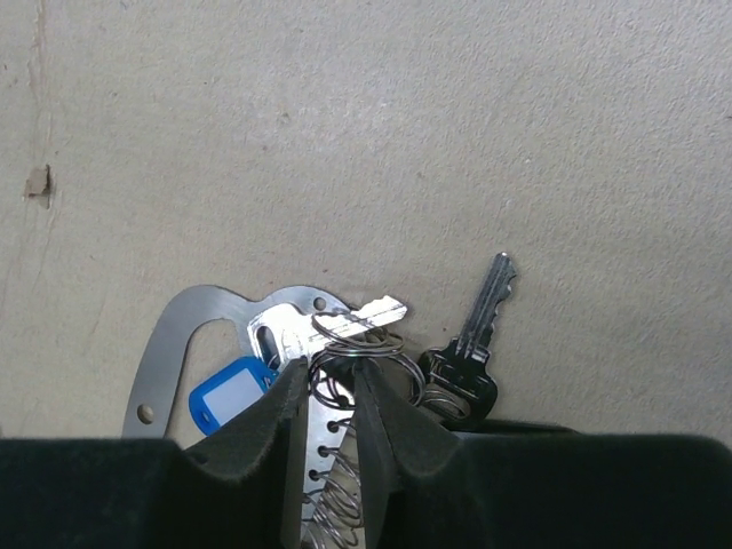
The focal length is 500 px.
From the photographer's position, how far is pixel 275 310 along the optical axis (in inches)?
6.32

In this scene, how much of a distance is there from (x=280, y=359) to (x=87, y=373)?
9.3 centimetres

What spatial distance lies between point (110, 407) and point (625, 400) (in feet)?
0.61

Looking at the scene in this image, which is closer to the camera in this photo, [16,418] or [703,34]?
[703,34]

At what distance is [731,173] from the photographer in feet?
0.40

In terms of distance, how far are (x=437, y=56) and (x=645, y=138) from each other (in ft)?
0.18

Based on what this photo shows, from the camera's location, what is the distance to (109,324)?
0.610ft

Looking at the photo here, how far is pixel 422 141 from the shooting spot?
139 millimetres

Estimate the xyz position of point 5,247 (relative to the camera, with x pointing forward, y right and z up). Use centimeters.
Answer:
(19.3, -14.8, 1.1)

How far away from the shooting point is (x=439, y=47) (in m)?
0.13

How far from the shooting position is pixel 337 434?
0.16 meters

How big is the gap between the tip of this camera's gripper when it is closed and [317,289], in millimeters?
25

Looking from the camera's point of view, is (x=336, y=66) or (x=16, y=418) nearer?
(x=336, y=66)

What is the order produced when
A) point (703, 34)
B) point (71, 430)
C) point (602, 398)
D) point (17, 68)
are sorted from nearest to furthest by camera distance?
point (703, 34)
point (602, 398)
point (17, 68)
point (71, 430)

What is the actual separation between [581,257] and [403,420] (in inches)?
2.77

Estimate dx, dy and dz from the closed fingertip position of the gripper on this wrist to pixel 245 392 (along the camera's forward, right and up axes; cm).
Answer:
(2.1, -3.2, -1.3)

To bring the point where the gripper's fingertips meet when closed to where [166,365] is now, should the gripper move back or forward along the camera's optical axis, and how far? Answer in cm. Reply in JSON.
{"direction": "forward", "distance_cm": 3.4}

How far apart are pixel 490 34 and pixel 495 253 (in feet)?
0.18

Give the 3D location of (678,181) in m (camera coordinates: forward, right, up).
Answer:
(0.124, 0.075, 0.023)

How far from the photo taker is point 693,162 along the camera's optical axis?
0.401 feet

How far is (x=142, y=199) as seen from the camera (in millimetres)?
169

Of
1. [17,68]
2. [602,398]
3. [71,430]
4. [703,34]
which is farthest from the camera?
[71,430]

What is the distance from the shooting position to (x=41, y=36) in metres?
0.17

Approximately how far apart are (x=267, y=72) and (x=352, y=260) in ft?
0.20

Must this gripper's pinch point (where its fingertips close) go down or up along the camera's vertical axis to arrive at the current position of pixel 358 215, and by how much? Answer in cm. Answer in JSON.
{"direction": "up", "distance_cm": 4.6}

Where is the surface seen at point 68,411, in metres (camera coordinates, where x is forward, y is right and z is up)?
(0.203, -0.127, -0.058)

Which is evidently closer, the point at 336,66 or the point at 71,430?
the point at 336,66
